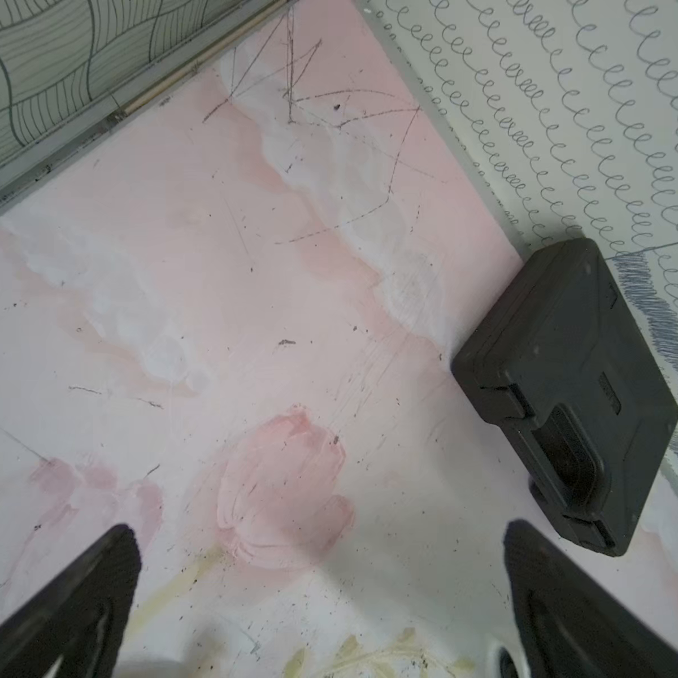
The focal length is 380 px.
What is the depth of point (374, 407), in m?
0.323
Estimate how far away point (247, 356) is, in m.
0.280
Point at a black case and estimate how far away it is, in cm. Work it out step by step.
Location: (556, 370)
Edges: (509, 286), (646, 497)
Span in the image = √((646 − 509)² + (497 − 286)²) = 252 px
Actual span ≈ 23.5 cm
Distance = focal length × actual span / span in the image = 380 × 23.5 / 252 = 35.4 cm
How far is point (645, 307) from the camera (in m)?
0.411
